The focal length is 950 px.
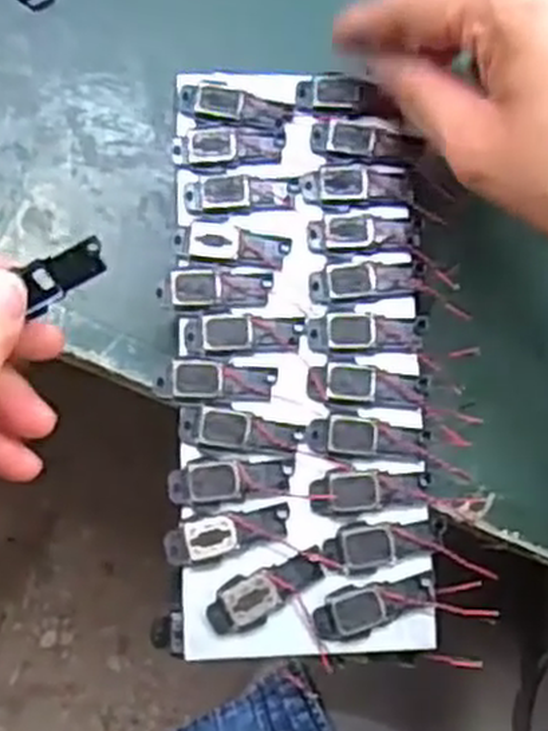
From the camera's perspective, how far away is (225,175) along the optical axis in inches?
13.16

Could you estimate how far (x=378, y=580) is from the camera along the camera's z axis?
0.31 metres

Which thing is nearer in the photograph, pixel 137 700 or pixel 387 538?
pixel 387 538

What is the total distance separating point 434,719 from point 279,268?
250mm

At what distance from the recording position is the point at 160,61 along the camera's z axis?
1.205 feet

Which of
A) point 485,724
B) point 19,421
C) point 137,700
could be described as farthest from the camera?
point 137,700

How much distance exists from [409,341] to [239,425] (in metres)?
0.07

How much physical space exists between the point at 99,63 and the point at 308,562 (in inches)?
7.93

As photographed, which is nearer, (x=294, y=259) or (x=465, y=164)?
(x=465, y=164)

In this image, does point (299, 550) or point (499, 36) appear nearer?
point (499, 36)

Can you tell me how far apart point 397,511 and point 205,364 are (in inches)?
3.13

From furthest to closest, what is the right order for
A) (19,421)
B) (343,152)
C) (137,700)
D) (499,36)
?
1. (137,700)
2. (343,152)
3. (19,421)
4. (499,36)

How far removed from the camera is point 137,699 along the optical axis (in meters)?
0.99

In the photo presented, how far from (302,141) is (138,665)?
2.540ft

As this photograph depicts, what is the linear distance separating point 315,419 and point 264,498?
0.102ft

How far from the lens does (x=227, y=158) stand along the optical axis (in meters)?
0.34

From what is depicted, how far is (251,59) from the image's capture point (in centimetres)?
37.4

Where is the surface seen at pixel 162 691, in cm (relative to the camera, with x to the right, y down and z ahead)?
(-11.5, 33.8, 98.7)

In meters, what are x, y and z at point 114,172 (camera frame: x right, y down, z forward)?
(-0.058, -0.071, 0.355)

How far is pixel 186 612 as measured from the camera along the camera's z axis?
11.96 inches

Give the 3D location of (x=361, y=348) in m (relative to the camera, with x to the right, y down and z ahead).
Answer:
(0.029, -0.006, 0.321)

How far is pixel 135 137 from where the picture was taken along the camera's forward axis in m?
0.36

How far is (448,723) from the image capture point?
451 mm
